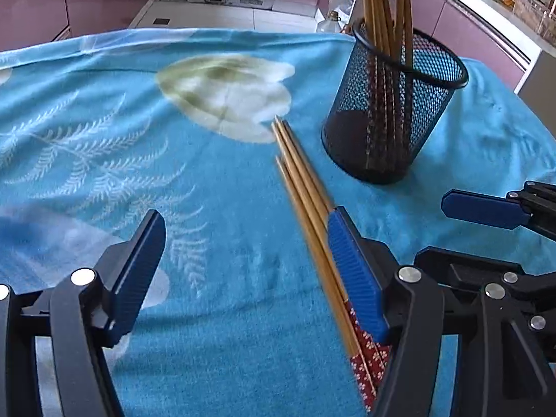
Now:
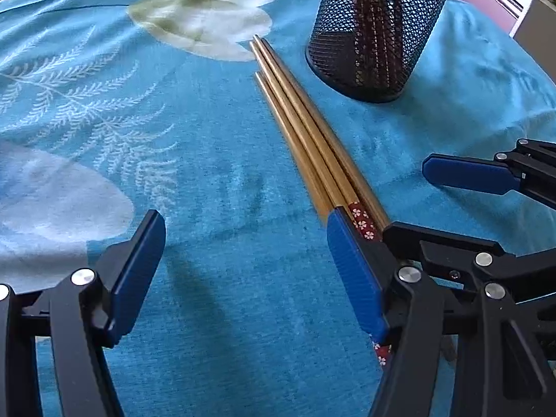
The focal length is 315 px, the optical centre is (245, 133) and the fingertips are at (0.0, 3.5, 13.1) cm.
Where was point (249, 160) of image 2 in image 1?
[268, 242]
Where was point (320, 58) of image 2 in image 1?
[335, 142]
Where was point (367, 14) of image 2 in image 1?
[380, 105]
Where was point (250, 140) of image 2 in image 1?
[269, 223]
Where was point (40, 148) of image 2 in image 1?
[80, 218]
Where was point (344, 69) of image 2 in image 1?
[355, 155]
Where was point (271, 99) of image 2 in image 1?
[289, 183]
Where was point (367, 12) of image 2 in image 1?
[381, 104]
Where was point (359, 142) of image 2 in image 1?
[364, 225]
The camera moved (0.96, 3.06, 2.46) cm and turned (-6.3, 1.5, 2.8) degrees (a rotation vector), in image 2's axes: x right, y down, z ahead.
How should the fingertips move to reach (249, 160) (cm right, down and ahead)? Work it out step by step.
In image 1: (268, 242)
Lens distortion: too large to triangulate
Estimated depth ≈ 16.0 cm
Right of the camera = (x - centre x) × depth / focal length = (249 - 245) × 16.0 / 315 = 0.2 cm
Down from the camera = (y - centre y) × depth / focal length = (160 - 133) × 16.0 / 315 = 1.4 cm
Offset = (right, down, depth) - fingertips = (0.2, 1.4, 16.0) - (0.0, 3.5, 13.1) = (0.2, -2.1, 2.9) cm
Between the fingers? no
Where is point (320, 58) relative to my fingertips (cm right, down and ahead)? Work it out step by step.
In image 1: (335, 142)
Lens distortion: too large to triangulate
Estimated depth ≈ 20.9 cm
Right of the camera ≈ 5.2 cm
Down from the camera ≈ -5.2 cm
Offset = (right, down, depth) - fingertips = (5.2, -5.2, 20.9) - (0.0, 3.5, 13.1) = (5.2, -8.7, 7.8) cm
Between the fingers? no
